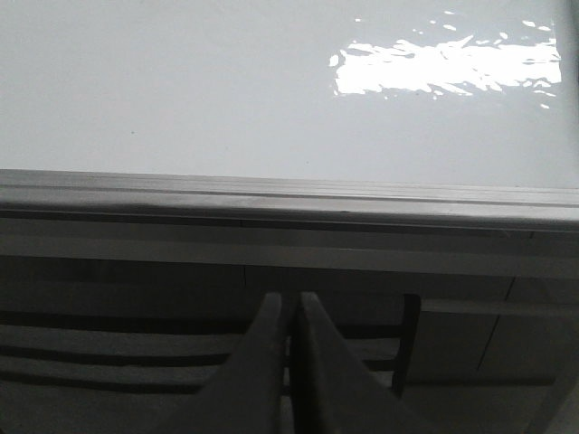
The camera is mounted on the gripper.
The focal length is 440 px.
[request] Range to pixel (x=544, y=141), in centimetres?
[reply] 24 cm.
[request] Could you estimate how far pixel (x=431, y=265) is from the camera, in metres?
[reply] 0.27 m.
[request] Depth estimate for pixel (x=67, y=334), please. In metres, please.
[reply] 0.38 m.
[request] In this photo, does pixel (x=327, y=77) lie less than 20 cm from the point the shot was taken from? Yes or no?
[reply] No.
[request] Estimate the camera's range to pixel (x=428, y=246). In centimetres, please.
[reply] 25 cm.
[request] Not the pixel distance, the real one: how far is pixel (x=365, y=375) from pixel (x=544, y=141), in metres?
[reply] 0.21 m.
